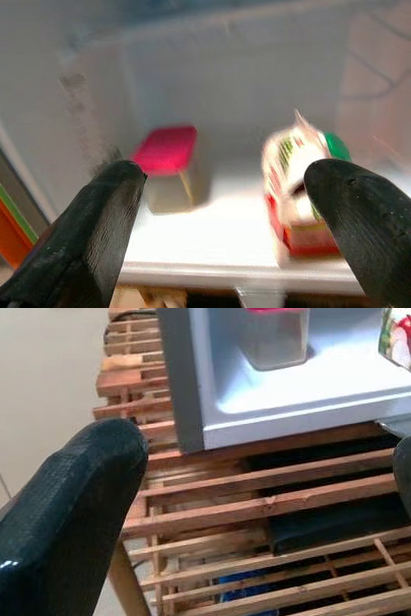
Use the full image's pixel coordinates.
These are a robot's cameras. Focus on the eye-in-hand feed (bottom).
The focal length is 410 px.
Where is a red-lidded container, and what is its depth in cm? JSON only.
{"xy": [270, 319], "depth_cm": 35.8}
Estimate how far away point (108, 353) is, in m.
0.54
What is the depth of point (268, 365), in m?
0.38
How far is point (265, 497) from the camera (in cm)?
30.9
